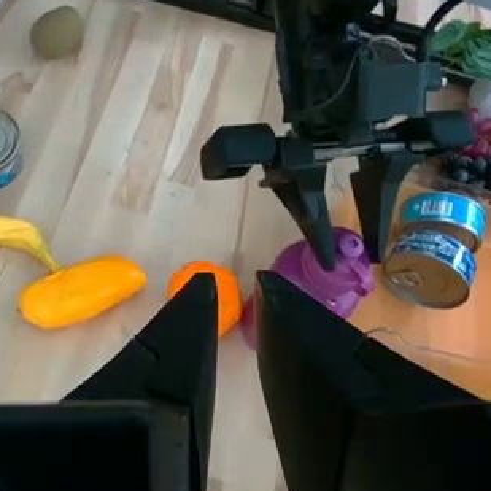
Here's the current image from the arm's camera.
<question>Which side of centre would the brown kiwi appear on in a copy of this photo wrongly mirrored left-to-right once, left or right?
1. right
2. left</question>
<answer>1</answer>
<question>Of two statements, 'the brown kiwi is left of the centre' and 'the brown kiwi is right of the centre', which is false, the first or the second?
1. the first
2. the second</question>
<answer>2</answer>
